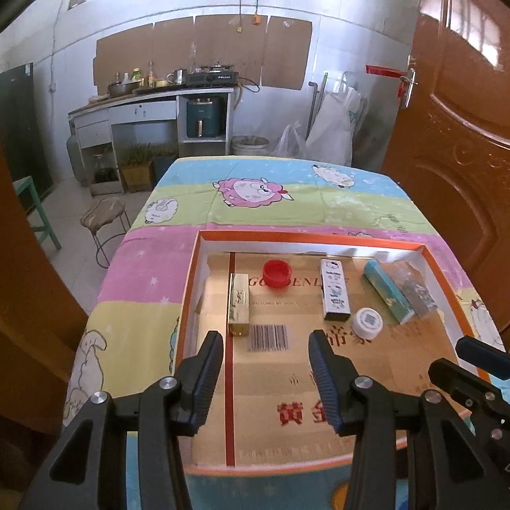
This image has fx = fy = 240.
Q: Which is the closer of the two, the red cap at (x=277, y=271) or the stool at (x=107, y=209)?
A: red cap
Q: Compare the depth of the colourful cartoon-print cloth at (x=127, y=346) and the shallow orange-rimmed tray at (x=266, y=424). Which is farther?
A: colourful cartoon-print cloth
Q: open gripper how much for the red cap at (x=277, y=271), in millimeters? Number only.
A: 31
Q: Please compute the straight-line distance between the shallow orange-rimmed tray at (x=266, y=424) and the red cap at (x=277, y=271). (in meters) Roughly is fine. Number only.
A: 0.15
